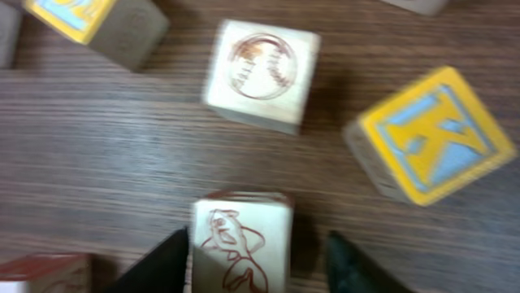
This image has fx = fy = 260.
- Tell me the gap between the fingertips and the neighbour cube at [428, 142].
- 6.4 centimeters
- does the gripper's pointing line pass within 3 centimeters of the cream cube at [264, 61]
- no
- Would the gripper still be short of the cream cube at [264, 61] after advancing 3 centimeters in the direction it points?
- no
